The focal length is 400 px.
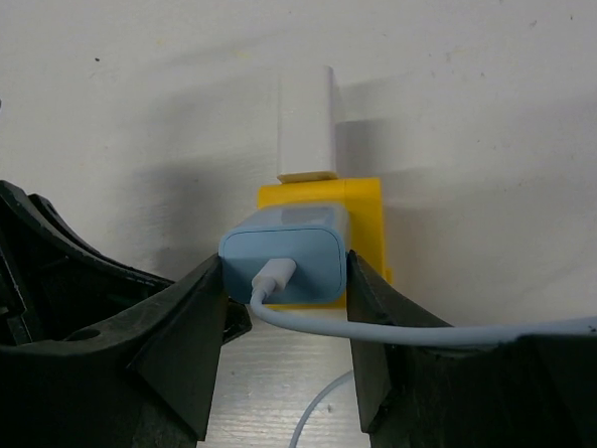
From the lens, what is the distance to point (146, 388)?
69 mm

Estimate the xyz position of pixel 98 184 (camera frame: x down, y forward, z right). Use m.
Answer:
(-0.028, 0.286, -0.145)

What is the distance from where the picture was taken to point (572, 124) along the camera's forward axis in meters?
0.21

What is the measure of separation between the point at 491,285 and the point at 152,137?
0.24m

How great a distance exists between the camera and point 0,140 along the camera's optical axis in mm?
318

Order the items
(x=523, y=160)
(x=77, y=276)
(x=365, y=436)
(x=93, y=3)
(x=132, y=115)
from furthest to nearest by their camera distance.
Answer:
(x=93, y=3) > (x=132, y=115) > (x=523, y=160) > (x=77, y=276) > (x=365, y=436)

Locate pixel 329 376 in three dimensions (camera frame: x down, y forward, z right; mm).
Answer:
(85, 221, 17)

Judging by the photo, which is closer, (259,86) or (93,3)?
(259,86)

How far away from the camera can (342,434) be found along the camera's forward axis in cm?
21.4

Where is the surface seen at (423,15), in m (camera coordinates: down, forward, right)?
(-0.133, 0.248, 0.080)

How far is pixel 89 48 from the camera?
0.31 m

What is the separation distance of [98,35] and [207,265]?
0.28m

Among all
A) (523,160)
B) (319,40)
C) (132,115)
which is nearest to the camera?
(523,160)

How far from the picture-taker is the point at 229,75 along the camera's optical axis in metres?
0.28

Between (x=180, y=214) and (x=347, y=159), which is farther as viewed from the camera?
(x=180, y=214)

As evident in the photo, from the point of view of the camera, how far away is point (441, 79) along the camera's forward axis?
237 millimetres

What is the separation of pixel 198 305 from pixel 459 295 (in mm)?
157

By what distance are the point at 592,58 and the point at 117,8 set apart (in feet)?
1.10

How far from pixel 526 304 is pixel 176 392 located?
0.19 meters

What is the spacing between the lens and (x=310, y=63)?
26.1cm

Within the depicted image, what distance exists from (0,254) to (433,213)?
20.4 cm

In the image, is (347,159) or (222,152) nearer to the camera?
(347,159)

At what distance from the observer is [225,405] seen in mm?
233
